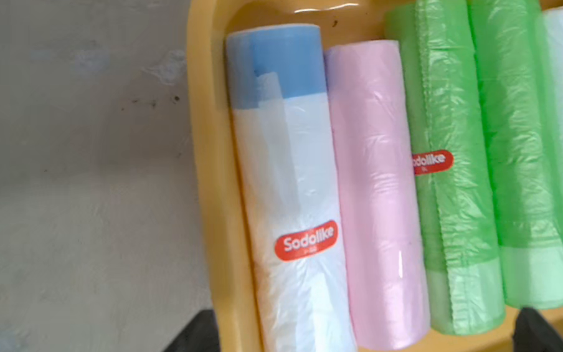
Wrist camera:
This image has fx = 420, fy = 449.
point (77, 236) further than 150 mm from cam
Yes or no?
Yes

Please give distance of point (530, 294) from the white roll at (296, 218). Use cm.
Approximately 12.1 cm

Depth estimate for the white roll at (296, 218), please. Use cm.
Approximately 17.8 cm

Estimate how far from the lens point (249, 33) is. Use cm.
Approximately 16.7 cm

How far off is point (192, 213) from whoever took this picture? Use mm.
Approximately 223 mm

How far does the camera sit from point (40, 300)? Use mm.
Approximately 223 mm

